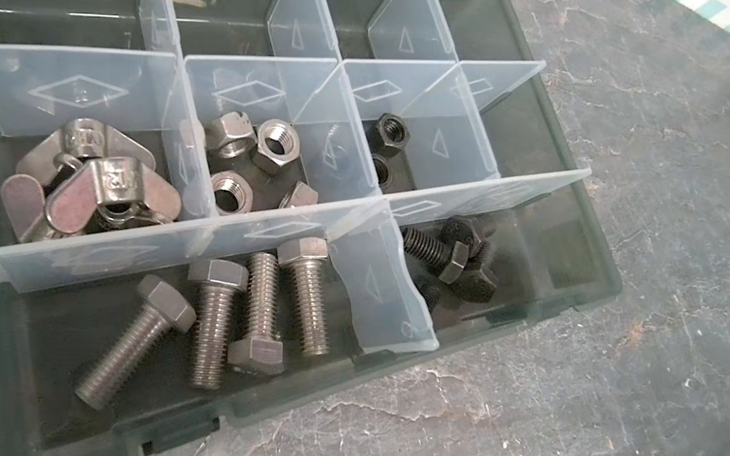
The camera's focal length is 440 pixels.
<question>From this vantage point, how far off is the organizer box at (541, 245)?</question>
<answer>303 mm, roughly.</answer>
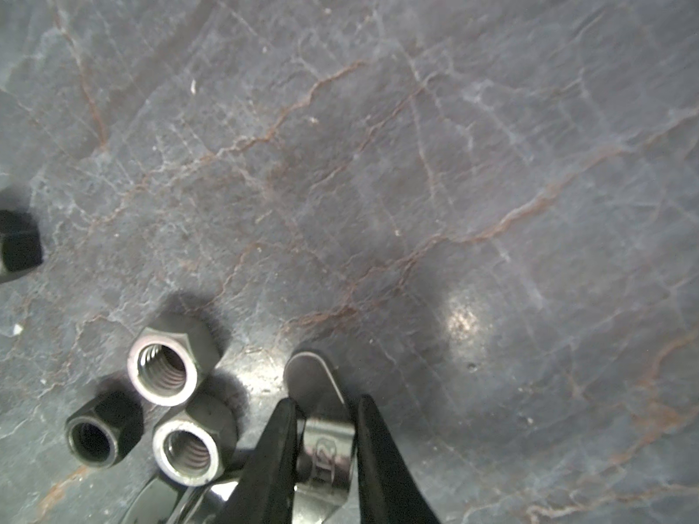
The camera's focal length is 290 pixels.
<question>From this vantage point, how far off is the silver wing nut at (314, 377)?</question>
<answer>96 mm, roughly.</answer>
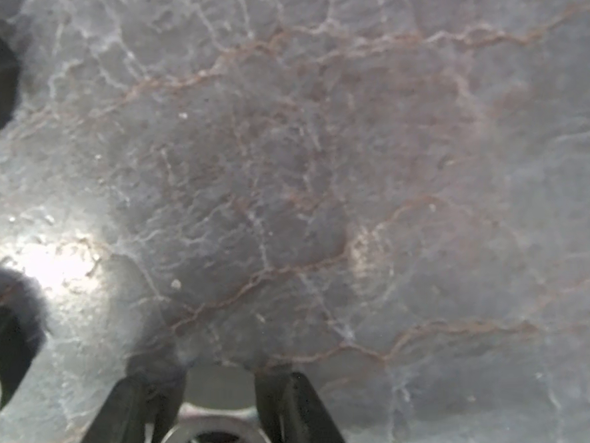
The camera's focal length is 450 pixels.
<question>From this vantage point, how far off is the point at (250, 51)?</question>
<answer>75 mm, roughly.</answer>
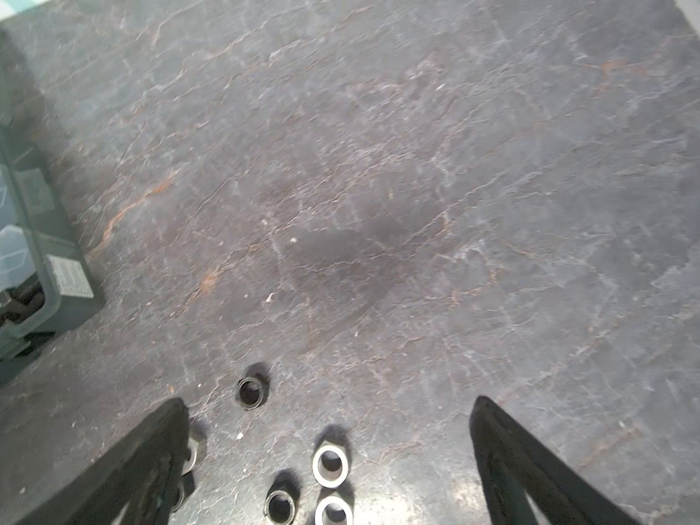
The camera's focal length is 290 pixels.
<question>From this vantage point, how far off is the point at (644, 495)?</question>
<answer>192 mm, roughly.</answer>
